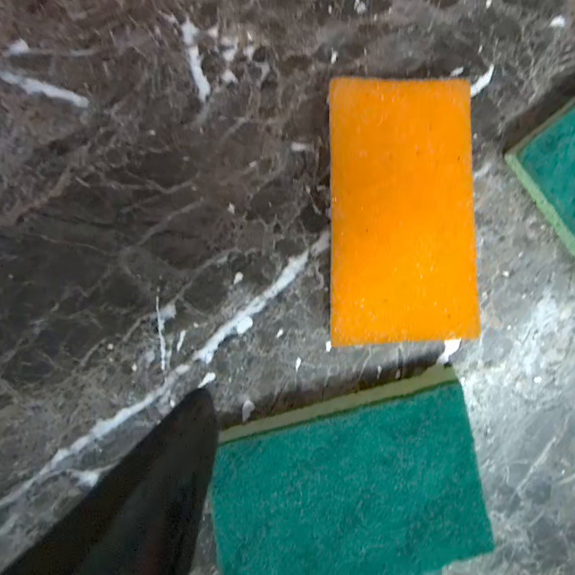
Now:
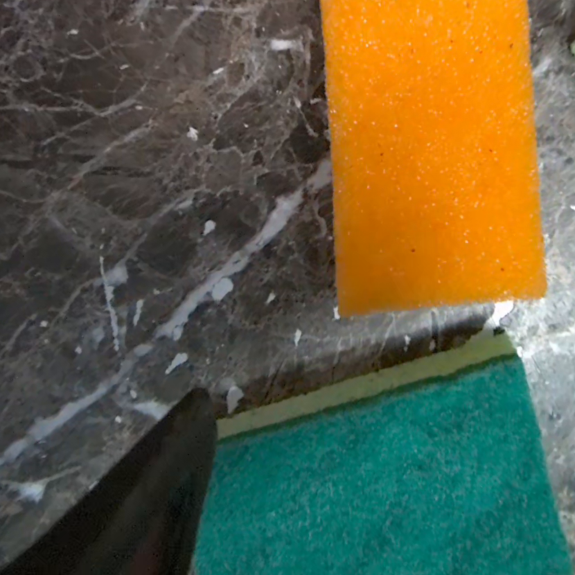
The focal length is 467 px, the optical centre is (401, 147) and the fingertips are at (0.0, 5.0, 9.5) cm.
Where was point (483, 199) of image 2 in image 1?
[436, 265]
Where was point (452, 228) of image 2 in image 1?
[414, 285]
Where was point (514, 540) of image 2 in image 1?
[452, 523]
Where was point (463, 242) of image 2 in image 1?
[421, 295]
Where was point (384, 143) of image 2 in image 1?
[368, 222]
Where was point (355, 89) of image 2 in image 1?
[350, 184]
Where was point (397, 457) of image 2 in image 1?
[369, 454]
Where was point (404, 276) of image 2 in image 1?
[379, 319]
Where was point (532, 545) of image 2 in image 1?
[465, 527]
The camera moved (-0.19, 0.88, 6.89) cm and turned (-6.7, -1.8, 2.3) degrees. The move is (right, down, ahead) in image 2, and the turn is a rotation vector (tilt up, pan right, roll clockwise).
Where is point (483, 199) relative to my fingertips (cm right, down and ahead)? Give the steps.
In image 1: (436, 265)
Lens distortion: small
Corrected for the turn = (436, 265) rotated by (6.7, 1.8, -2.3) degrees = (453, 207)
Shift in x = 453 - 483 = -30 px
Pixels from centre = 453 - 401 = 52 px
Depth = (focal length * move right - pixels from centre * move ahead) / shift = (467 * (-0.19) - 52 * 6.89) / (-30) = (-88.73 - 358.28) / (-30) = -447.01 / (-30) = 14.9 cm
Right of the camera = (x - centre x) * depth / focal length = (483 - 401) * 14.9 / 467 = 2.6 cm
Down from the camera = (y - centre y) * depth / focal length = (199 - 147) * 14.9 / 467 = 1.7 cm
From the fingertips = (right, down, depth) - fingertips = (2.6, 1.7, 14.9) - (0.0, 5.0, 9.5) = (2.6, -3.3, 5.4) cm
Between the fingers? no
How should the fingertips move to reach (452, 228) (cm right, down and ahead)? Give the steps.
In image 1: (414, 285)
Lens distortion: small
Corrected for the turn = (414, 285) rotated by (6.7, 1.8, -2.3) degrees = (432, 227)
Shift in x = 432 - 452 = -20 px
Pixels from centre = 432 - 401 = 31 px
Depth = (focal length * move right - pixels from centre * move ahead) / shift = (467 * (-0.19) - 31 * 6.89) / (-20) = (-88.73 - 213.59) / (-20) = -302.32 / (-20) = 15.1 cm
Right of the camera = (x - centre x) * depth / focal length = (452 - 401) * 15.1 / 467 = 1.6 cm
Down from the camera = (y - centre y) * depth / focal length = (228 - 147) * 15.1 / 467 = 2.6 cm
From the fingertips = (right, down, depth) - fingertips = (1.6, 2.6, 15.1) - (0.0, 5.0, 9.5) = (1.6, -2.4, 5.6) cm
Between the fingers? no
